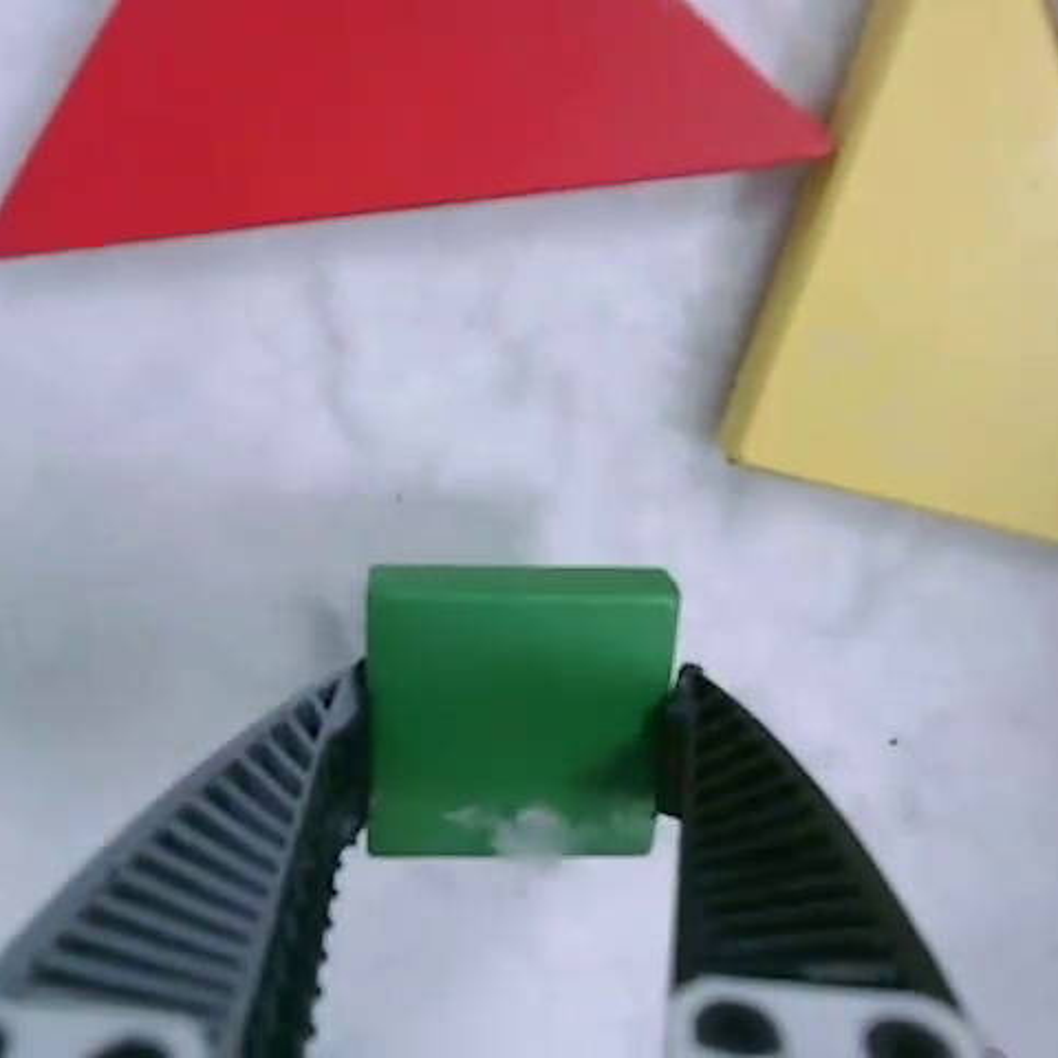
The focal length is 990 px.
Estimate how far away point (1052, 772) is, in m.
0.147
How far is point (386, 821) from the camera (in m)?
0.119
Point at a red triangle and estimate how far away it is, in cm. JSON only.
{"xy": [393, 113], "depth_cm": 10.5}
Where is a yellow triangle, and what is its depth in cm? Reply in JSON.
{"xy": [986, 289], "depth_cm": 11.1}
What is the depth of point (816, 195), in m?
0.111
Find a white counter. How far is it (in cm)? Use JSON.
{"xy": [84, 554], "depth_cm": 13.4}
